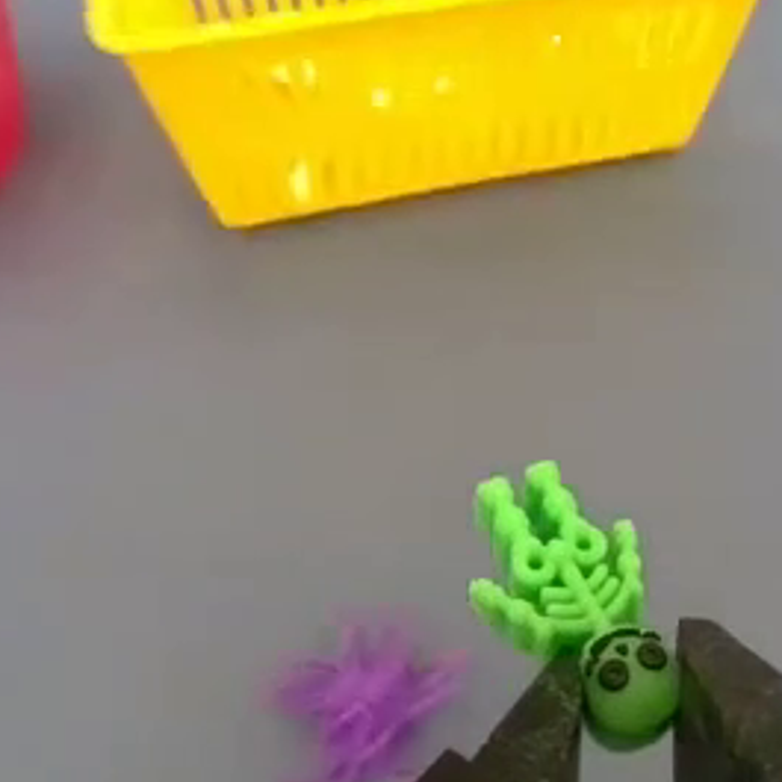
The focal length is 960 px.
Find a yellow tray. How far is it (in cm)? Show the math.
Location: (355, 84)
Edges: (146, 95), (709, 95)
Apparent span = 709 − 146 = 563 px
Physical span ≈ 13.2 cm
Distance from the camera = focal length × physical span / apparent span = 960 × 13.2 / 563 = 22.5 cm
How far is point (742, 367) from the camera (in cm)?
21.1
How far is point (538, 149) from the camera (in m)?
0.236
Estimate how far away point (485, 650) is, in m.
0.172
